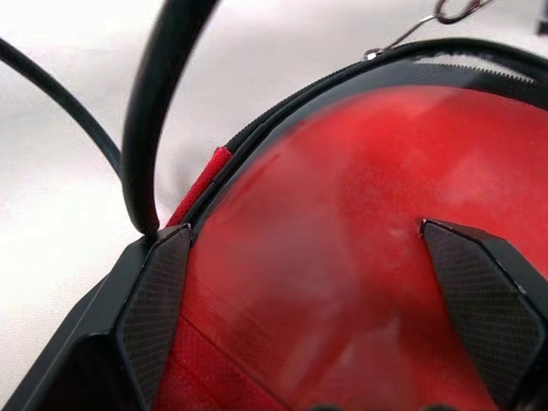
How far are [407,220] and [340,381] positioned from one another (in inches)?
1.98

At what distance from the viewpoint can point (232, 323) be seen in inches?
3.46

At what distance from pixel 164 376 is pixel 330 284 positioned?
0.048 metres

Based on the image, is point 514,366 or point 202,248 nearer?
point 514,366

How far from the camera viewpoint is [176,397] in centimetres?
7.7

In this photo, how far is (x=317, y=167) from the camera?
0.113m

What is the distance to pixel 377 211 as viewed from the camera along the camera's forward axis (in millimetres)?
108

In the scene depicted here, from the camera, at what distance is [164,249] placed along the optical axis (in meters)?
0.079

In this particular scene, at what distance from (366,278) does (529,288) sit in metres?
0.040

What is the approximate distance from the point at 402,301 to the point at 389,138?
0.182ft

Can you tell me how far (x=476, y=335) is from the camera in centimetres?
7.6

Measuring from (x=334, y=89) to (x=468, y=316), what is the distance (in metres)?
0.086

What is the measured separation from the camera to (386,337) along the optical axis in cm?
8.9

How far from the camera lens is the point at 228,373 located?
0.082 meters

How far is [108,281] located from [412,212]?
86 millimetres

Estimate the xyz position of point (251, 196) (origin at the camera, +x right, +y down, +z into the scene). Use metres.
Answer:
(-0.007, -0.003, 0.107)

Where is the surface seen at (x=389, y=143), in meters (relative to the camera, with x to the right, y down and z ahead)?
(0.039, -0.021, 0.119)

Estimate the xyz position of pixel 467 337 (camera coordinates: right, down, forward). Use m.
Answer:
(0.044, 0.030, 0.079)

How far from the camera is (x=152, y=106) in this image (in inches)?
2.42

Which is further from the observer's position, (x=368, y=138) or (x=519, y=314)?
(x=368, y=138)

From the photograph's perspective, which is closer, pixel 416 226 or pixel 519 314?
pixel 519 314
